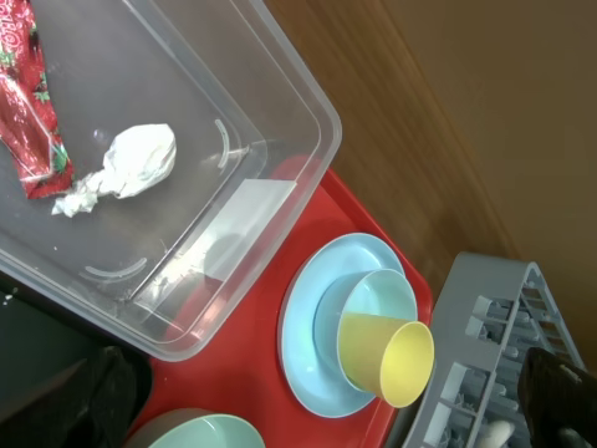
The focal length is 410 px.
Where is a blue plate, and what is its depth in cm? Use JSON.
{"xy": [357, 253], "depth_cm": 42.5}
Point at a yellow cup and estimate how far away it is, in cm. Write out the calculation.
Pixel: (384, 344)
Endpoints: (379, 396), (390, 318)
Span in pixels = √((390 − 379)² + (396 − 318)²) = 79 px
True span ≈ 6.4 cm
Depth = focal length × true span / span in pixels = 410 × 6.4 / 79 = 33.2 cm
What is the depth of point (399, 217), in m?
0.493
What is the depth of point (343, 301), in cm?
37.3
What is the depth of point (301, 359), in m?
0.383
